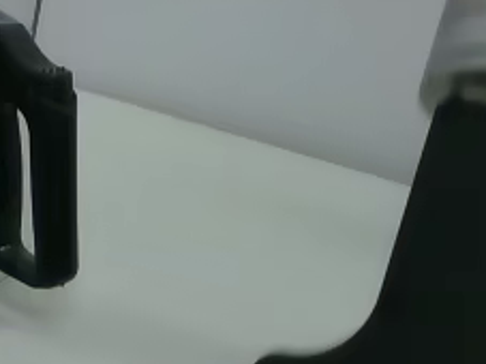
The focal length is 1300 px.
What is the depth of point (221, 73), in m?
0.940
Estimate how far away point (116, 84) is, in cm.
97.0
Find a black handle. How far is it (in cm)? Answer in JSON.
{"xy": [13, 76], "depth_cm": 51.6}
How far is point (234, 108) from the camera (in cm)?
94.3
